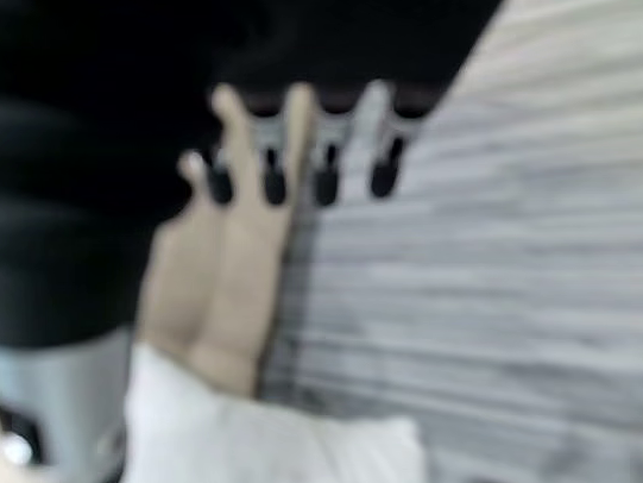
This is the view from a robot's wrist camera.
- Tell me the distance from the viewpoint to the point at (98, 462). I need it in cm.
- 8.6 centimetres
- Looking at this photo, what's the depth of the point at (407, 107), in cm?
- 11.1 centimetres
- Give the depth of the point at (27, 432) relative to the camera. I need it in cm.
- 7.5 centimetres
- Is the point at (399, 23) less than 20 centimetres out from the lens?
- Yes
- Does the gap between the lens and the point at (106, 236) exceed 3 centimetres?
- Yes
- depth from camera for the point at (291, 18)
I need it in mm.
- 70 millimetres
